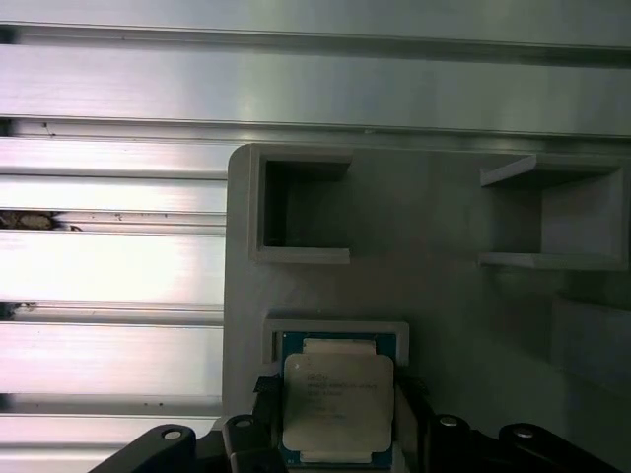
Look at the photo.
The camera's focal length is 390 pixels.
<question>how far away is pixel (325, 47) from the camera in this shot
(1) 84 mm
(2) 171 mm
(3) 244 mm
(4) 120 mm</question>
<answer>(2) 171 mm</answer>
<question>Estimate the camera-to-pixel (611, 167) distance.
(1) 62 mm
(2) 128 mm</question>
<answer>(2) 128 mm</answer>
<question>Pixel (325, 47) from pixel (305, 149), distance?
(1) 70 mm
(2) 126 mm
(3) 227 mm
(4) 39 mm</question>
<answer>(1) 70 mm</answer>
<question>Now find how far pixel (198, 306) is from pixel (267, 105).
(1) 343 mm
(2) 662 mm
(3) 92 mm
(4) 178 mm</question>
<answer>(3) 92 mm</answer>
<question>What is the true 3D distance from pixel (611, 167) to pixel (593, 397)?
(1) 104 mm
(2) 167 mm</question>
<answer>(1) 104 mm</answer>
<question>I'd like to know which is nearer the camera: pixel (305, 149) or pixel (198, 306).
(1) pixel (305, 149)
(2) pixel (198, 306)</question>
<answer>(1) pixel (305, 149)</answer>
